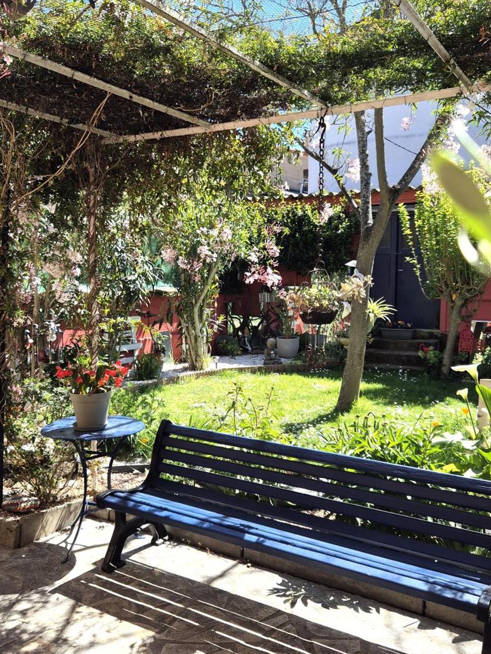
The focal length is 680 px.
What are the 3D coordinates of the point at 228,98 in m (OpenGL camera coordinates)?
(-0.11, 1.46, -4.33)

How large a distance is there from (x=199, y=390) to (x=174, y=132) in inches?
200

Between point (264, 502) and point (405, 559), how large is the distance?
1132 millimetres

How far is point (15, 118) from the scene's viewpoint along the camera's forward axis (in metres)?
4.60

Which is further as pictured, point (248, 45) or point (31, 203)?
point (31, 203)

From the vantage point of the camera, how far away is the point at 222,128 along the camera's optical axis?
15.1 ft

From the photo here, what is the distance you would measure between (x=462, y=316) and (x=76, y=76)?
8.37 metres

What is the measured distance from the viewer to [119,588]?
386 cm

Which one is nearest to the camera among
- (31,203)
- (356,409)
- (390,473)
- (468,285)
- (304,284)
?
(390,473)

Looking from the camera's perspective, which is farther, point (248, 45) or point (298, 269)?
point (298, 269)

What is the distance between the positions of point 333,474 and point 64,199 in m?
3.05

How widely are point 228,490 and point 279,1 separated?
3.09 meters

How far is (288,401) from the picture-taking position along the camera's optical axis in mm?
8696

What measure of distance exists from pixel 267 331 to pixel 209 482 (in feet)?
31.6

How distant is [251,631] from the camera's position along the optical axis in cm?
345

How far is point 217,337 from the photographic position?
13504 millimetres

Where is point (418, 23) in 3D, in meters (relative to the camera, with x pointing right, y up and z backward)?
(0.79, 1.39, -3.16)

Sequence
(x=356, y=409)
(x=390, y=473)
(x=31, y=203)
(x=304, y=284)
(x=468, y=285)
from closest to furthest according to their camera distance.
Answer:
(x=390, y=473)
(x=31, y=203)
(x=356, y=409)
(x=468, y=285)
(x=304, y=284)

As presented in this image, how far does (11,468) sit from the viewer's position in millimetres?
4882

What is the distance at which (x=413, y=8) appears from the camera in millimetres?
3119

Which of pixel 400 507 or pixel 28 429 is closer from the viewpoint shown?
pixel 400 507

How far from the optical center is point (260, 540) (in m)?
3.45

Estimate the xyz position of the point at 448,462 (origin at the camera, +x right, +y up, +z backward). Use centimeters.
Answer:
(133, -90, -453)
